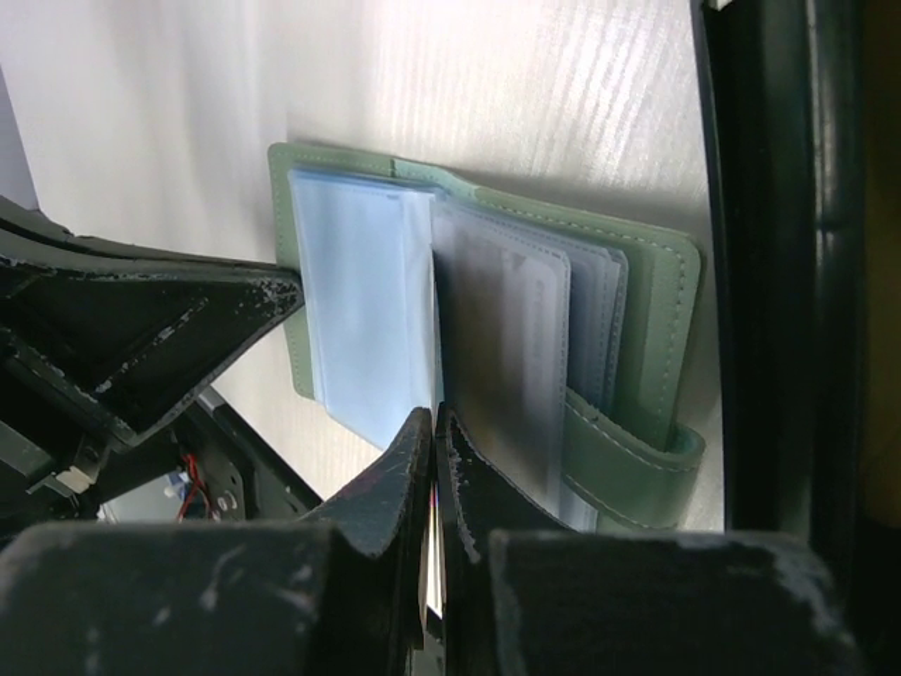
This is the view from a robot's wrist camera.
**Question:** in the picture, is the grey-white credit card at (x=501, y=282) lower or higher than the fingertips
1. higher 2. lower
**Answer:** 1

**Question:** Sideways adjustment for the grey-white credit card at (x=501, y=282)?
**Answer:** 16 mm right

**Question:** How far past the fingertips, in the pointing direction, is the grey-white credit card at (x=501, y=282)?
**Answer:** 18 mm

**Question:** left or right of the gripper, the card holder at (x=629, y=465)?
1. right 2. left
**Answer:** 1

